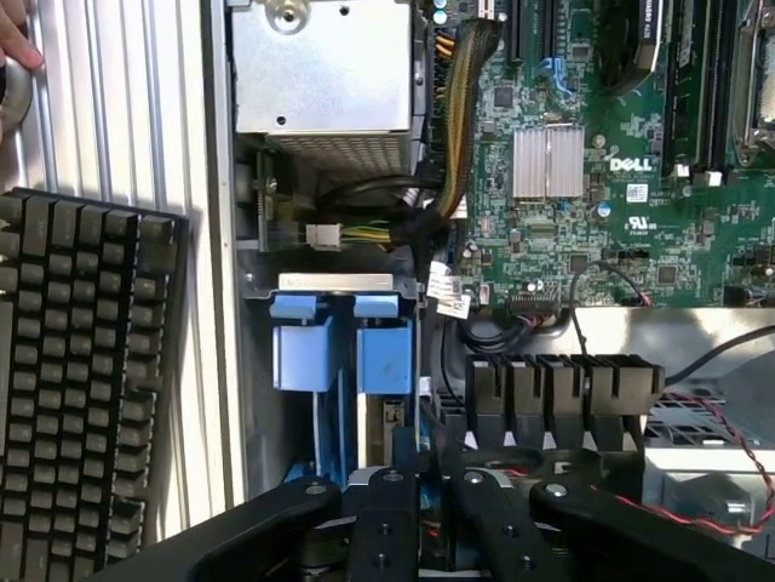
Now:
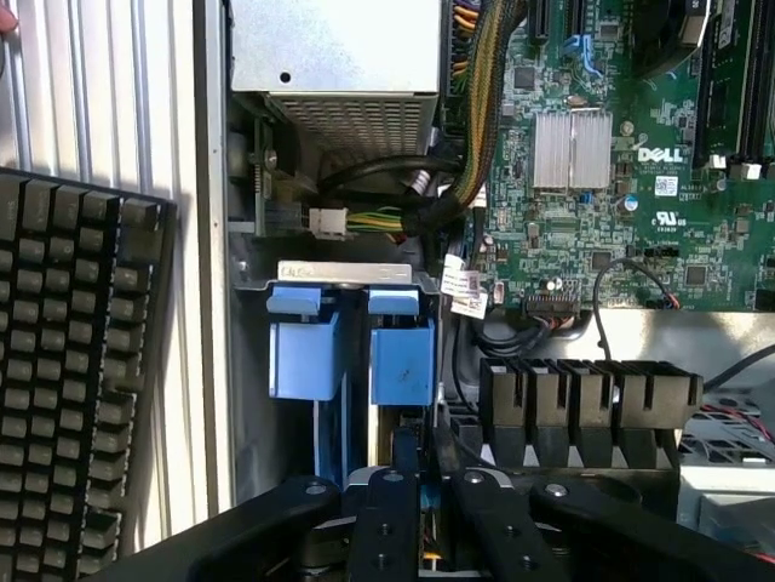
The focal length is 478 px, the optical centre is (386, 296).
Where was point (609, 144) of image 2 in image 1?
[582, 156]
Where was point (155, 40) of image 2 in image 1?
[167, 70]
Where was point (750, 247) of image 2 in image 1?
[716, 248]
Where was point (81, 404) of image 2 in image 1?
[107, 403]
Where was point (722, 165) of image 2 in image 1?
[685, 173]
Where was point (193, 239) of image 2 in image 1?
[204, 250]
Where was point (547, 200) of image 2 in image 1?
[527, 209]
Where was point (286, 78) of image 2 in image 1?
[282, 121]
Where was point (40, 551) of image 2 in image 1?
[73, 536]
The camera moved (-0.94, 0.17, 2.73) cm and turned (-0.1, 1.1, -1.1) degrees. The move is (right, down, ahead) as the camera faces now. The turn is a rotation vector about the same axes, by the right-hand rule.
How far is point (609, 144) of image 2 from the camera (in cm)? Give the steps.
In image 1: (582, 156)
Lens distortion: small
Corrected for the turn = (582, 156) rotated by (0.1, -1.1, 1.1) degrees = (574, 160)
Parallax in x = 574 - 609 = -35 px
Pixels from centre = 574 - 386 = 188 px
Depth = (focal length * move right - pixels from centre * move ahead) / parallax = (478 * (-0.94) - 188 * 2.73) / (-35) = (-449.32 - 513.24) / (-35) = -962.56 / (-35) = 27.5 cm
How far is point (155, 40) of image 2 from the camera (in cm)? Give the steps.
In image 1: (167, 70)
Lens distortion: small
Corrected for the turn = (167, 70) rotated by (0.1, -1.1, 1.1) degrees = (160, 63)
Parallax in y = 63 - 40 = 23 px
Pixels from centre = 63 - 296 = -233 px
Depth = (focal length * move down - pixels from centre * move ahead) / parallax = (478 * 0.17 - (-233) * 2.73) / 23 = (81.26 - (-636.09)) / 23 = 717.35 / 23 = 31.2 cm
